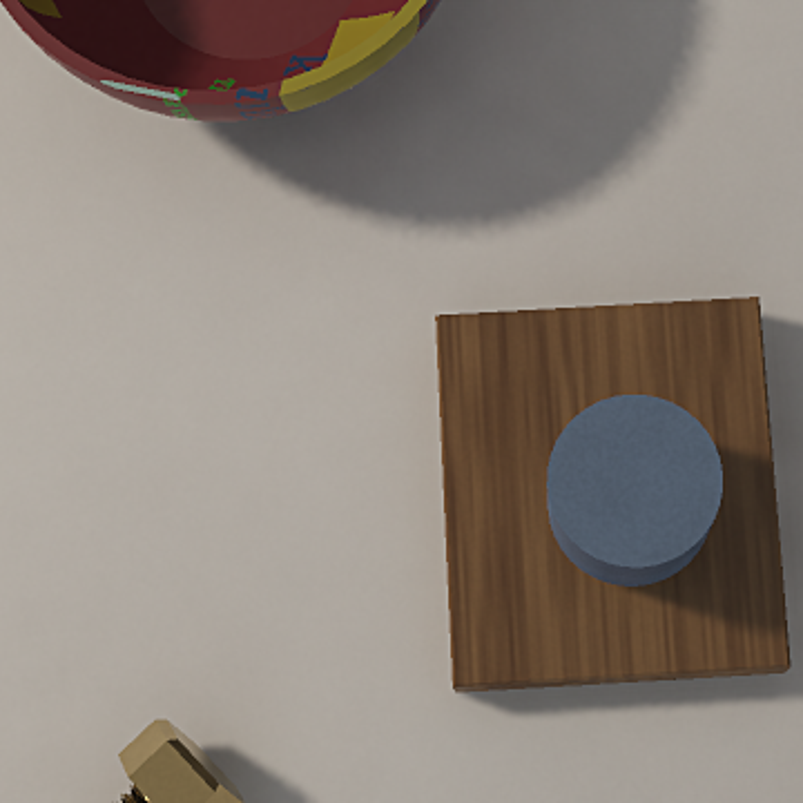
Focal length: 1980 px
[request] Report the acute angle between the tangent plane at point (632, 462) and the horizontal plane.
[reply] 0°
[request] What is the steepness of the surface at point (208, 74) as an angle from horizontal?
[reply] 41°
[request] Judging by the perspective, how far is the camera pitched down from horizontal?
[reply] 76°
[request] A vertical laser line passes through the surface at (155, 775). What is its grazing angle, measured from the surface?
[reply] 89°
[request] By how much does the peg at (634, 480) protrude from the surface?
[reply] 0.02 m
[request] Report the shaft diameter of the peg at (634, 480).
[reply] 0.03 m
